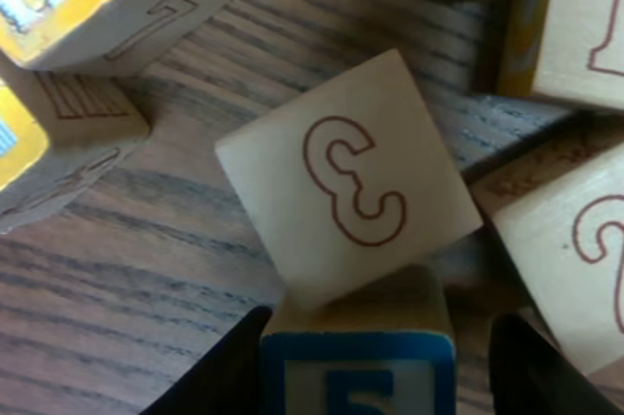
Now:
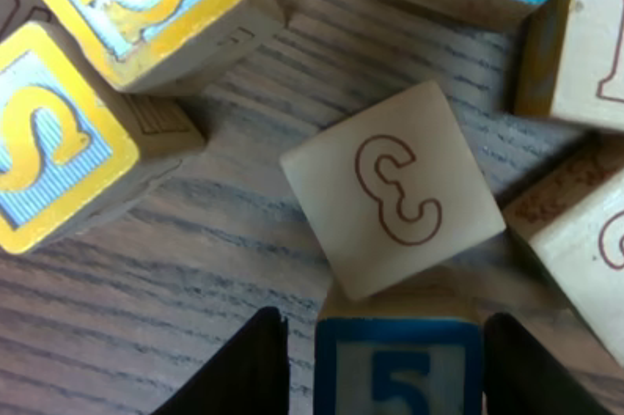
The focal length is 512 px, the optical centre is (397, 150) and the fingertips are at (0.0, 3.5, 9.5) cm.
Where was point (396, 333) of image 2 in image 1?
[352, 349]
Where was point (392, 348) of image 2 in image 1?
[348, 366]
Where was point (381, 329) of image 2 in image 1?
[334, 345]
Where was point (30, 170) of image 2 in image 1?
out of view
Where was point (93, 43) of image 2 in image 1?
out of view
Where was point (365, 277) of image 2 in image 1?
[317, 283]
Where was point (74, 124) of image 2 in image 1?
out of view
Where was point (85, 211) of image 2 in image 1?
out of view
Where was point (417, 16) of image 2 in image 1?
out of view
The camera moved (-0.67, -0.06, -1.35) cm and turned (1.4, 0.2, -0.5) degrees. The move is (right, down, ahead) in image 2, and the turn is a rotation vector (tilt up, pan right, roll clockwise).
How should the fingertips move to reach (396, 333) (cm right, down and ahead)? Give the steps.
In image 1: (352, 349)
Lens distortion: small
Without the rotation = (352, 349) rotated by (-1.4, -0.2, 0.5) degrees = (348, 363)
Disparity in x = 348 - 396 = -48 px
Pixels from centre = 348 - 397 = -49 px
Depth = (focal length × move right - pixels from centre × move ahead) / disparity = (512 × (-0.67) - (-49) × (-1.35)) / (-48) = (-343.04 - 66.15) / (-48) = -409.19 / (-48) = 8.5 cm
Right of the camera = (x - centre x) × depth / focal length = (396 - 397) × 8.5 / 512 = 0.0 cm
Down from the camera = (y - centre y) × depth / focal length = (333 - 150) × 8.5 / 512 = 3.0 cm
Offset = (right, down, depth) - fingertips = (0.0, 3.0, 8.5) - (0.0, 3.5, 9.5) = (0.0, -0.5, -1.0) cm
Is that point where the fingertips would close? yes
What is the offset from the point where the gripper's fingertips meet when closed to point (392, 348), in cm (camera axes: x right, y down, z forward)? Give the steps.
In image 1: (348, 366)
Lens distortion: small
Without the rotation = (348, 366) rotated by (-1.4, -0.2, 0.5) degrees = (344, 381)
Disparity in x = 344 - 392 = -48 px
Pixels from centre = 344 - 397 = -53 px
Depth = (focal length × move right - pixels from centre × move ahead) / disparity = (512 × (-0.67) - (-53) × (-1.35)) / (-48) = (-343.04 - 71.55) / (-48) = -414.59 / (-48) = 8.6 cm
Right of the camera = (x - centre x) × depth / focal length = (392 - 397) × 8.6 / 512 = -0.1 cm
Down from the camera = (y - centre y) × depth / focal length = (348 - 150) × 8.6 / 512 = 3.3 cm
Offset = (right, down, depth) - fingertips = (-0.1, 3.3, 8.6) - (0.0, 3.5, 9.5) = (-0.1, -0.2, -0.9) cm
Is that point where the fingertips would close? yes
